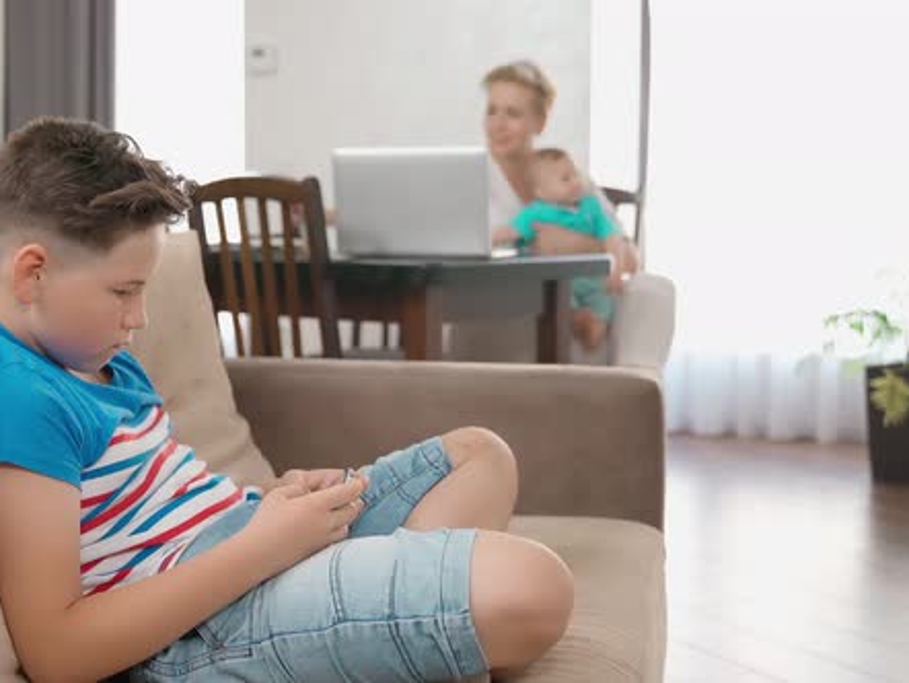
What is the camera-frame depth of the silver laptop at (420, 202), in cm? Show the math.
Opposite edges: (332, 203), (490, 203)
Physical size across the line of sight ~ 35.0 cm
Apparent size = 490 - 332 = 158 px
Focal length ~ 1490 px
Depth = focal length * physical size / apparent size = 1490 * 35.0 / 158 = 330.1 cm
